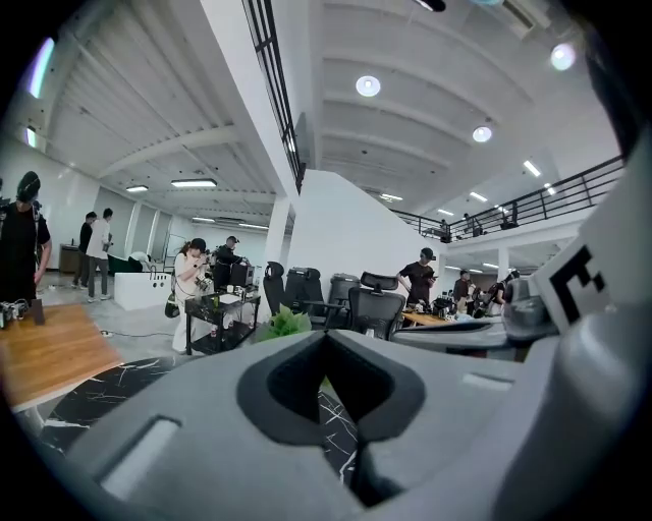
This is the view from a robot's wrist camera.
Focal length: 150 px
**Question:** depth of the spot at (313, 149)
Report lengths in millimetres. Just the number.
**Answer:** 4563

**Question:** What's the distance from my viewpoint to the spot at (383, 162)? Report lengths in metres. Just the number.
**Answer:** 5.530

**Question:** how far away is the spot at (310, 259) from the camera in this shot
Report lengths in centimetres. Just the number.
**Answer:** 360.2

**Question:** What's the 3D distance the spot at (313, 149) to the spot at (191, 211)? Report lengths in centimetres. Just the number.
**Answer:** 487.1

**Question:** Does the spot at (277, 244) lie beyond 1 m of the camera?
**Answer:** Yes

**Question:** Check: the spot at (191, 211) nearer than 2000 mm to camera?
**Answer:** No

